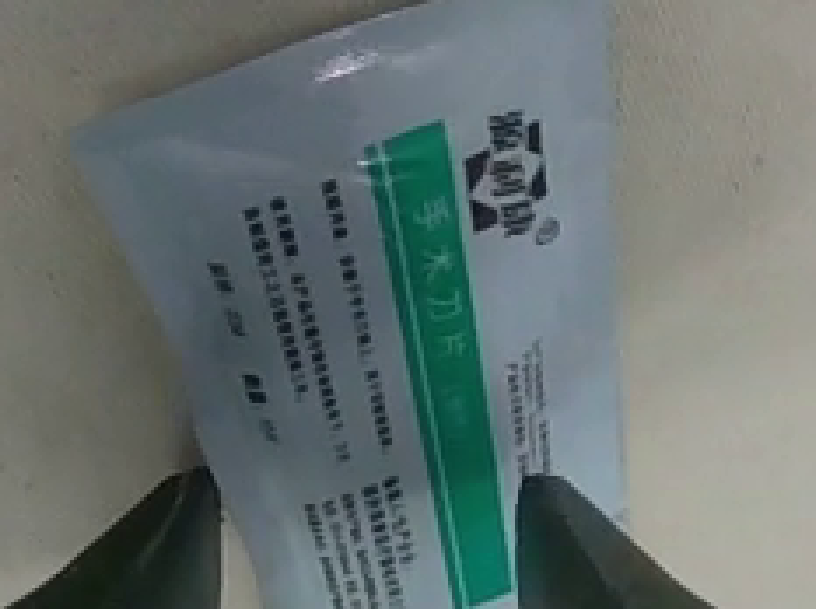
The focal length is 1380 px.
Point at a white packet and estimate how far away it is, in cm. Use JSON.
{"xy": [362, 218], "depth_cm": 13.1}
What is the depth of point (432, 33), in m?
0.123
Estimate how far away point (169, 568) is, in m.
0.118
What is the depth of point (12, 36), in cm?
11.2
